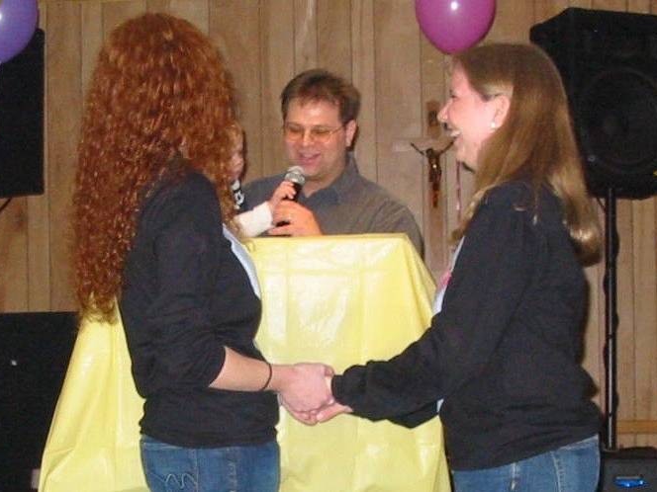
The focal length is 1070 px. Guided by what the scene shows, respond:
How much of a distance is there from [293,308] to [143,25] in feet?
2.01

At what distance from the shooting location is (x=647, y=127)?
3727 millimetres

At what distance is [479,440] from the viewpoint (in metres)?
1.61

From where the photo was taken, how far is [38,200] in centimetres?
426

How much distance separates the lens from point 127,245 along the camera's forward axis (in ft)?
5.44

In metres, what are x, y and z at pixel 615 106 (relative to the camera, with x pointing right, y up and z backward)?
(0.99, 0.48, -3.71)

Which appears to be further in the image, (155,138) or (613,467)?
(613,467)

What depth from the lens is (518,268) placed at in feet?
5.20

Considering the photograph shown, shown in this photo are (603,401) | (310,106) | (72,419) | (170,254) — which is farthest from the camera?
(603,401)

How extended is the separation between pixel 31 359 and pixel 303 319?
1.82m

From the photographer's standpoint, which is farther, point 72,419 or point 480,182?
point 72,419

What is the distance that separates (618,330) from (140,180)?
114 inches

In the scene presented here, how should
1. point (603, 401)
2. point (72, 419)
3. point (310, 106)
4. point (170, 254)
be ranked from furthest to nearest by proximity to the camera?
point (603, 401)
point (310, 106)
point (72, 419)
point (170, 254)

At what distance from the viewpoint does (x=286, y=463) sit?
201 centimetres

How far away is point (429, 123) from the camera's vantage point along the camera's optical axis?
4095 mm

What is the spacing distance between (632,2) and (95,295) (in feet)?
10.1

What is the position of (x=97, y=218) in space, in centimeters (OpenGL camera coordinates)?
(-36, 4, -168)

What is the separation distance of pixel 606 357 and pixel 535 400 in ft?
7.33

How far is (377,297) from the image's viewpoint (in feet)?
6.70

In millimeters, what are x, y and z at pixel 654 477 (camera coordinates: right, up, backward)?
(970, -690, -3194)

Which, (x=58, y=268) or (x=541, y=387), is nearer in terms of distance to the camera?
(x=541, y=387)

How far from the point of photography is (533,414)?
5.23ft

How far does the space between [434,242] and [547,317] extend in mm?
2481
